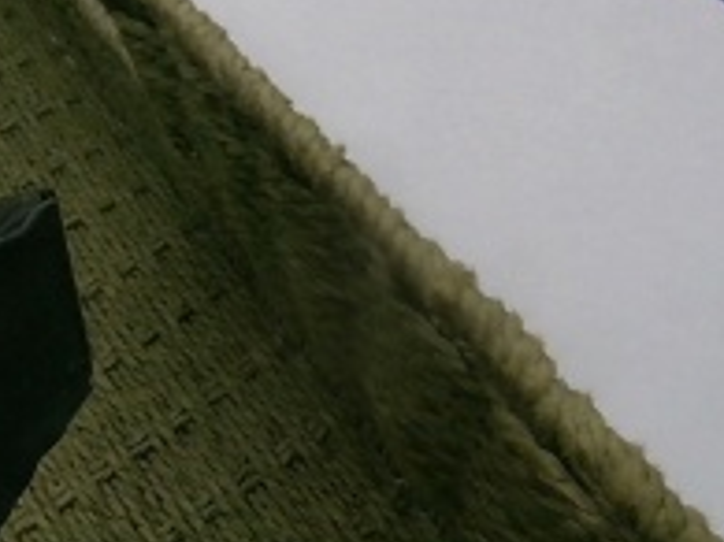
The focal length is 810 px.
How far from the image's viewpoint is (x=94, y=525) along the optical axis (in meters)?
0.200

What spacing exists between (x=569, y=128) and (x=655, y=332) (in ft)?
0.268

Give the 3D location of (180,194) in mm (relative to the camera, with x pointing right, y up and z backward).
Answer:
(-55, 23, -252)

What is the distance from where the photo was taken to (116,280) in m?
0.240

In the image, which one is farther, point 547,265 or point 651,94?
point 651,94

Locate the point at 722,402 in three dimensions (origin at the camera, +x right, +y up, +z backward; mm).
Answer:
(101, -37, -218)

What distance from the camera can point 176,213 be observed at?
9.95 inches

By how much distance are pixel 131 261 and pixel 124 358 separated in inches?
1.25

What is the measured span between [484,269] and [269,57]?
0.380 feet

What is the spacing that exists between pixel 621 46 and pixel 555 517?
213 millimetres

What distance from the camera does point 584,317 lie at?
234mm

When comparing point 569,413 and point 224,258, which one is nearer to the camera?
point 569,413

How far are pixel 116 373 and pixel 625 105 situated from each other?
0.624 feet

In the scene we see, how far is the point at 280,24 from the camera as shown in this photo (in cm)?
30.6

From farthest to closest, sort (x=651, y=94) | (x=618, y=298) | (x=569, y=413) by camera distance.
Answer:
(x=651, y=94) → (x=618, y=298) → (x=569, y=413)

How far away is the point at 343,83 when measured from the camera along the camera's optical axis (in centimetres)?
28.8

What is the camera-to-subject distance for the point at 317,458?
0.687 ft

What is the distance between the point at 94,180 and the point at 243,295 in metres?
0.065

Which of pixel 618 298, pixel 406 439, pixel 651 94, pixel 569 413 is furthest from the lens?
pixel 651 94

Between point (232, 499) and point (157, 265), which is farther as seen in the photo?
point (157, 265)

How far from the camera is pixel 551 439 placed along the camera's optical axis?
0.126 metres

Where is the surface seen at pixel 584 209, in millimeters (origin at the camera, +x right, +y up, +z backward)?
(72, 20, -256)

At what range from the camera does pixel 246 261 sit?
0.231 metres
